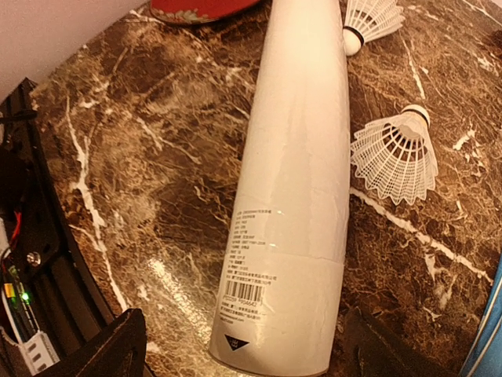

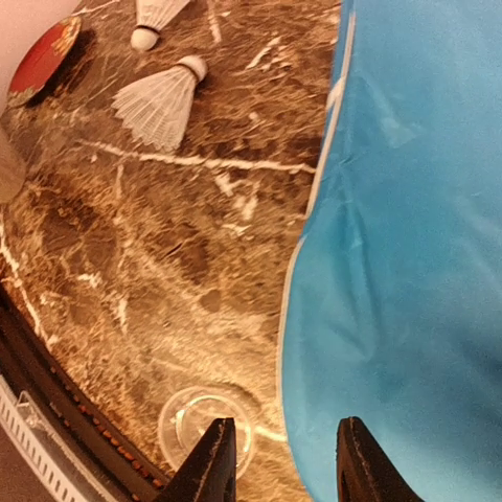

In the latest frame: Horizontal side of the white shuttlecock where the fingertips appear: right
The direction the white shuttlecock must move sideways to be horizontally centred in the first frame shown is left.
